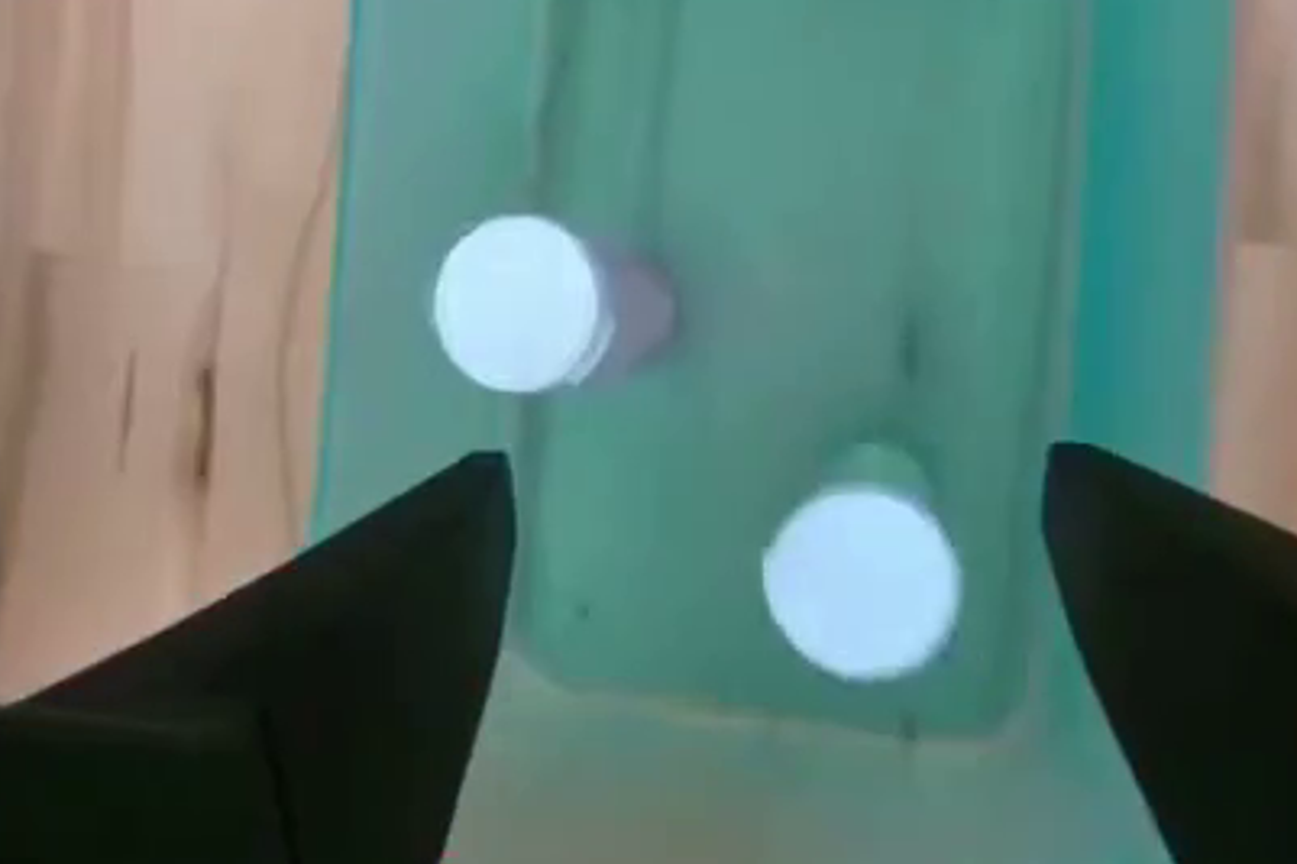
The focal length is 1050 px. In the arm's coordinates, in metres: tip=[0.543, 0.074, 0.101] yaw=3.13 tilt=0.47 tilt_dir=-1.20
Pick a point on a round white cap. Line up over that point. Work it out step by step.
Round white cap: pixel (865, 564)
Going straight down, the gripper lands at: (827, 449)
Gap right in the image ≈ 0.008 m
Gap up in the image ≈ -0.015 m
Image right, in the arm's axes = (cos(yaw), sin(yaw)) = (cos(3.13), sin(3.13)) = (-1.000, 0.012)
Image up, in the arm's axes = (-sin(yaw), cos(yaw)) = (-0.012, -1.000)
Move = gap right × image right + gap up × image up = 0.008 × (-1.000, 0.012) + (-0.015) × (-0.012, -1.000) = (-0.008, 0.015) m
Goal = tip + move = (0.543, 0.074) + (-0.008, 0.015) = (0.535, 0.089) m
Length of the move = √((-0.008)² + 0.015²) = 0.017 m
Lined up before moving (within 0.02 m)? 0.017 < 0.02, so yes
